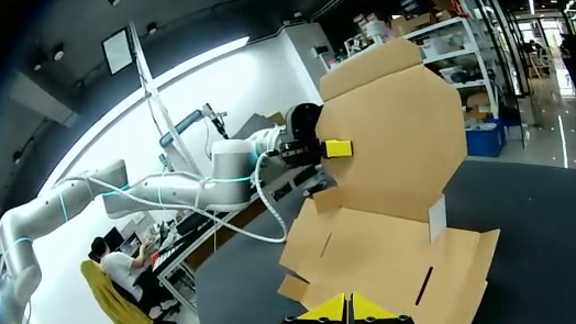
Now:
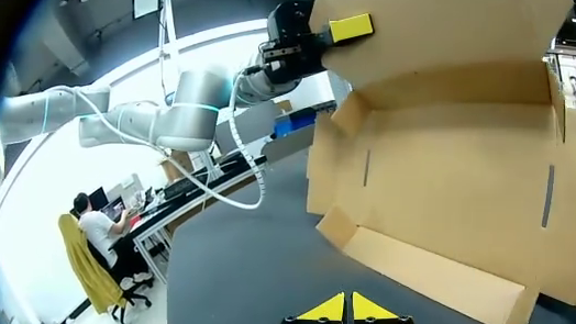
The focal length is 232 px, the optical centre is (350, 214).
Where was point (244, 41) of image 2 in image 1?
[224, 62]
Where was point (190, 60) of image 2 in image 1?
[176, 92]
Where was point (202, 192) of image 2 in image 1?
[213, 225]
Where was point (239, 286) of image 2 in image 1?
[251, 321]
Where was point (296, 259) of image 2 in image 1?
[284, 300]
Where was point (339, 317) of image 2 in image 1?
on the gripper
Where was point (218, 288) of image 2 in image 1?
out of view
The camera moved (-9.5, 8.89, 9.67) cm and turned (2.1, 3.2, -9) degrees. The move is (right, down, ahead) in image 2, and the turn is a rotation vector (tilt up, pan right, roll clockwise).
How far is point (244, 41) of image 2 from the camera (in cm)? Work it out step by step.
In image 1: (224, 62)
Lens distortion: too large to triangulate
Depth by eye ≈ 246.2 cm
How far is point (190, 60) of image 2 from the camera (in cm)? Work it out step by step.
In image 1: (176, 92)
Lens distortion: too large to triangulate
Depth by eye ≈ 204.8 cm
